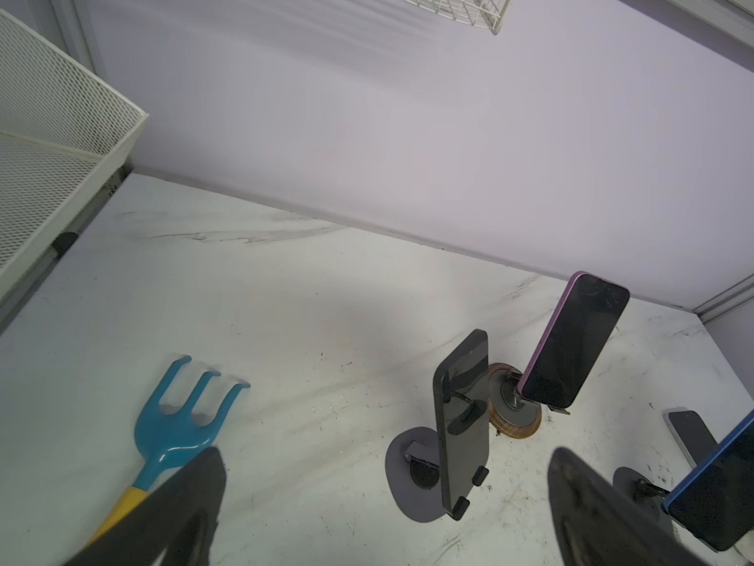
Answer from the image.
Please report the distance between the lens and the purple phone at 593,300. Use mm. 339 mm
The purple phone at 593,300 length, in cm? 14.4 cm
